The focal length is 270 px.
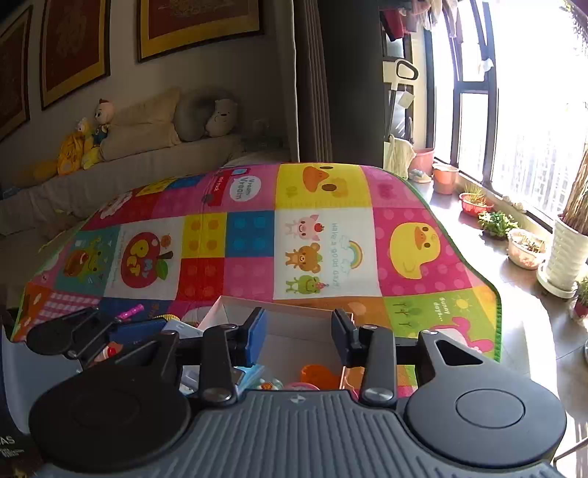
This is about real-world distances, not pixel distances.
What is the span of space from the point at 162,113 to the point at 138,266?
3.127 feet

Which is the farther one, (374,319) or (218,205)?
(218,205)

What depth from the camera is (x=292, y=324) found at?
38.4cm

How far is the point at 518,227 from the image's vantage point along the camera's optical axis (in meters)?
1.592

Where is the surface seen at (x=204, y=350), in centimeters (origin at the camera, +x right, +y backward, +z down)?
(-2.8, -7.5, 3.0)

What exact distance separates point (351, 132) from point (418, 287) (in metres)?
0.688

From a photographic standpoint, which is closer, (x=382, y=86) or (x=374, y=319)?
(x=374, y=319)

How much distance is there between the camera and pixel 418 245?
0.532m

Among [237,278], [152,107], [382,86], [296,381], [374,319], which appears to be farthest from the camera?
[152,107]

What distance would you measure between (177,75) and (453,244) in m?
1.409

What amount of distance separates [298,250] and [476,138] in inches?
109.05

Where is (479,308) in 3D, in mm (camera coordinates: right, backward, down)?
(350, -433, 114)

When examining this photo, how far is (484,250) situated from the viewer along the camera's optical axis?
155.2 centimetres

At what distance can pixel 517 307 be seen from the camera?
1.074 m

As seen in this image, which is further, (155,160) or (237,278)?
(155,160)

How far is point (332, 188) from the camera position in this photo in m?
0.571

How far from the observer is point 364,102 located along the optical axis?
91.1cm

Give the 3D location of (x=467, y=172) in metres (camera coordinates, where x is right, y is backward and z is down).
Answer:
(1.863, -2.511, -0.833)

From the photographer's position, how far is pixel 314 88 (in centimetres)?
71.5

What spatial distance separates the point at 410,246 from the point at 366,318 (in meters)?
0.194

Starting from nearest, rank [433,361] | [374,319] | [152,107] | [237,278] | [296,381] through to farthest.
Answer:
[433,361], [296,381], [374,319], [237,278], [152,107]

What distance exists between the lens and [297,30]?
2.067ft

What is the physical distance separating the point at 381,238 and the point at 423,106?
3419mm
